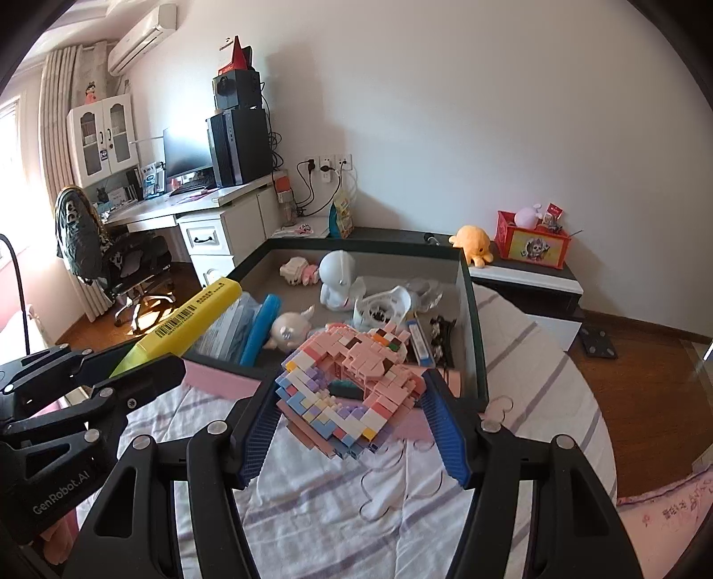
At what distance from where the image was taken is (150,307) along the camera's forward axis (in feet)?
5.314

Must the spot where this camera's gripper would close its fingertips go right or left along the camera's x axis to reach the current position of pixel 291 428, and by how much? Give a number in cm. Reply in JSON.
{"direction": "left", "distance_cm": 2.3}

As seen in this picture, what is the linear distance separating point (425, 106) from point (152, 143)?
1953 mm

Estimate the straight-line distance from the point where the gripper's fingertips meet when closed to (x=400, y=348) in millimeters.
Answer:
28

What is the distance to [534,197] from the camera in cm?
102.1

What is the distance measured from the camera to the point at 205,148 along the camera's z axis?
1.188m

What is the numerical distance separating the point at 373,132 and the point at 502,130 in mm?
602

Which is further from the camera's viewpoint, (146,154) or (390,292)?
(146,154)

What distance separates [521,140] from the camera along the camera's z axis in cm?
89.5

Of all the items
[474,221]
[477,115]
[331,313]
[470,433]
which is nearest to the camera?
[470,433]

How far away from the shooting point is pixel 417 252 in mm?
346

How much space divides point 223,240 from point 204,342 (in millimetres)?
925

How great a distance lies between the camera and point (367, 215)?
4.421 feet

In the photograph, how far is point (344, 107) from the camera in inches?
41.45

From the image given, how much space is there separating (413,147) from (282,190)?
2.181 ft

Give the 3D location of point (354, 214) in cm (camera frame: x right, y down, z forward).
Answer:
(1.8, -46.7, 136.2)

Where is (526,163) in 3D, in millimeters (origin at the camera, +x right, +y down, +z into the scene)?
(800, -651, 947)

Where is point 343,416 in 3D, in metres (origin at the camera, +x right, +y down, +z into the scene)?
(-0.003, 0.039, 0.092)

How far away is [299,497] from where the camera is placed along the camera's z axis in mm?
158

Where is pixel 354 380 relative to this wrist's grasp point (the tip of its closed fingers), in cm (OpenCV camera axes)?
(0.0, -0.6, -2.0)

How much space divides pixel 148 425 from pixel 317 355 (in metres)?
0.227

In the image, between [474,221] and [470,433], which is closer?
[470,433]

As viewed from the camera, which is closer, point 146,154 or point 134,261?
point 134,261

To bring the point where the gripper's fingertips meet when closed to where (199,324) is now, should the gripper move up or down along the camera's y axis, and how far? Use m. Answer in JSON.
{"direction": "up", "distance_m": 0.026}

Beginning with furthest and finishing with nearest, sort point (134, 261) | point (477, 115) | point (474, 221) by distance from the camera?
point (134, 261) > point (474, 221) > point (477, 115)

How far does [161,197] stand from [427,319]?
1.919 metres

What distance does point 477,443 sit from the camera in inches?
2.72
